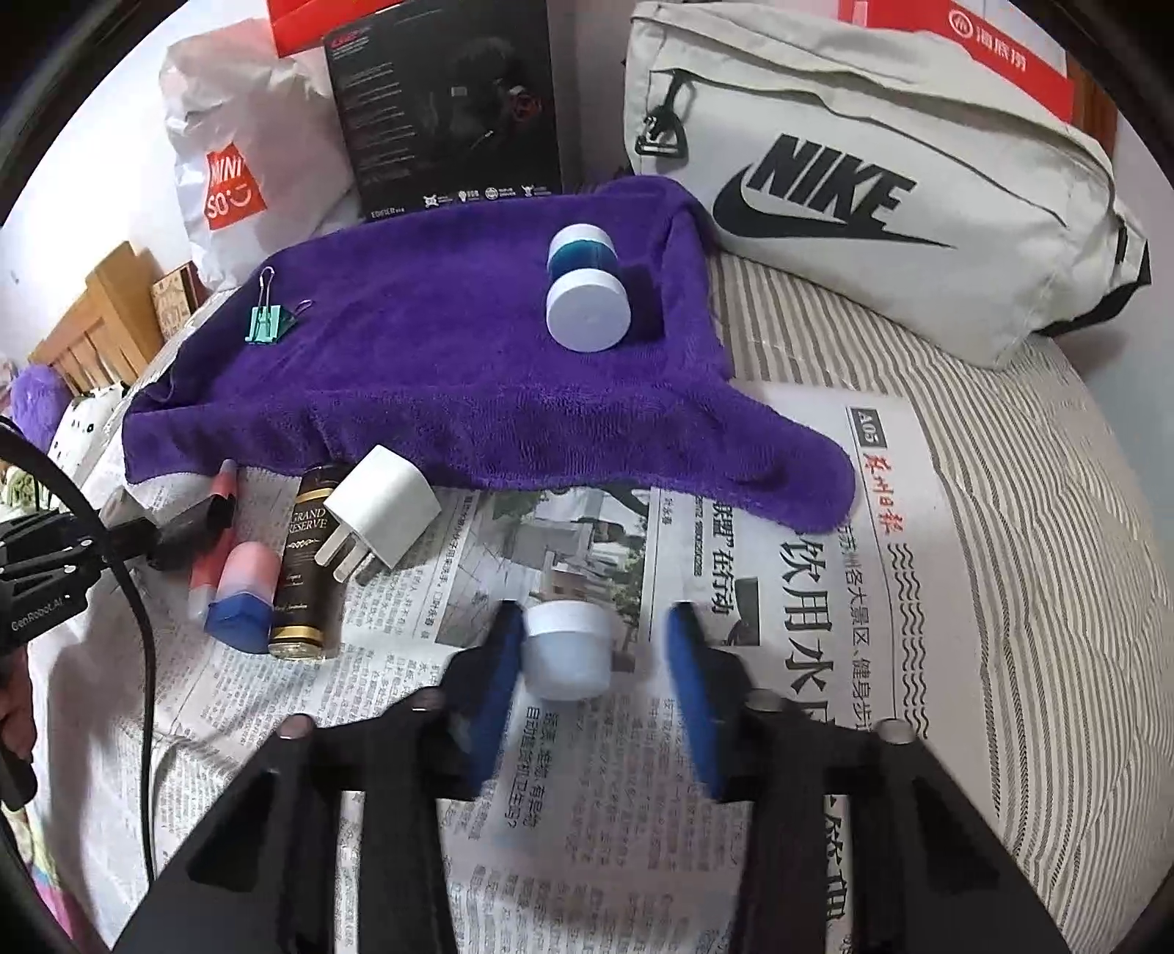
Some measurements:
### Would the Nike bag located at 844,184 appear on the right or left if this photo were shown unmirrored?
right

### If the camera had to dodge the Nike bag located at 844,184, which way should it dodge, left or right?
left

